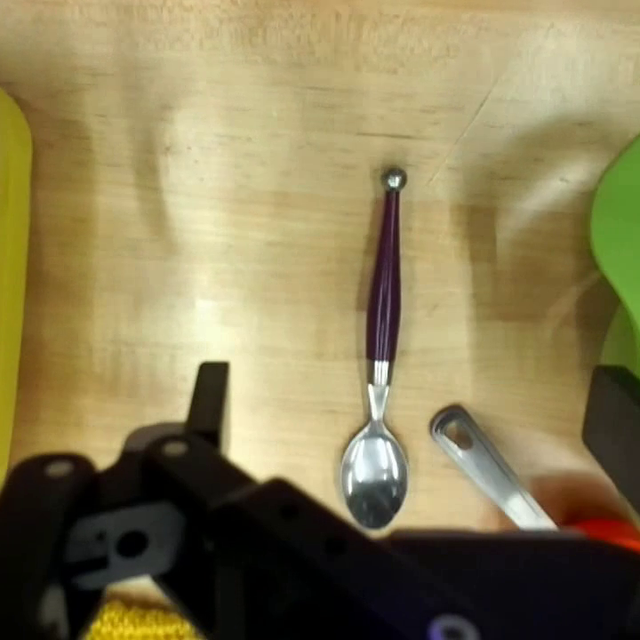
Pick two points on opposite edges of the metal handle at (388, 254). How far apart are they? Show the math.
Actual span ≈ 8.5 cm
Edges: (380, 361), (395, 168)
Span in the image = √((395 - 380)² + (361 - 168)²) = 194 px
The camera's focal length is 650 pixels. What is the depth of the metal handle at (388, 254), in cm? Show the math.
Distance from the camera = focal length · actual span / span in the image = 650 · 8.5 / 194 = 28.5 cm
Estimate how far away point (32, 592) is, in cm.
8.2
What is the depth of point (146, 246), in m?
0.29
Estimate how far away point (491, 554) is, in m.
0.09
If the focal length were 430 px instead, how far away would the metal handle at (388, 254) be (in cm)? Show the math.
Distance from the camera = focal length · actual span / span in the image = 430 · 8.5 / 194 = 18.8 cm
